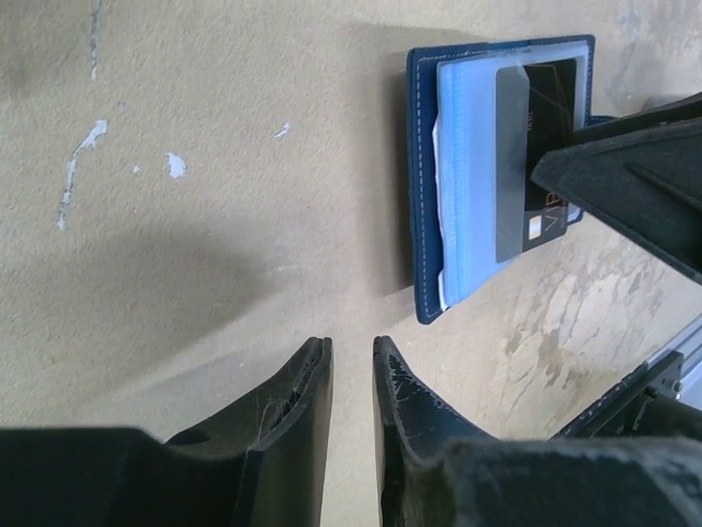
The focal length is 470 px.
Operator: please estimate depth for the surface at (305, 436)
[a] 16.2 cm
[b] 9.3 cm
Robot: b
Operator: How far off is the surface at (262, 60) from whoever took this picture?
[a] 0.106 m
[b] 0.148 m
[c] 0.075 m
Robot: b
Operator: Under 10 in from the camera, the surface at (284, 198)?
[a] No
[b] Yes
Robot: b
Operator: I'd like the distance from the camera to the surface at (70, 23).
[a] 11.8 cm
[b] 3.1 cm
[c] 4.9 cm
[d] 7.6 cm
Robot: a
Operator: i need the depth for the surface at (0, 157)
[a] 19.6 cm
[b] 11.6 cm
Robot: b
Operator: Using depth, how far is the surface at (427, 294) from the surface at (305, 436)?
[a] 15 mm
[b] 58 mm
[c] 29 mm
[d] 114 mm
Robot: d
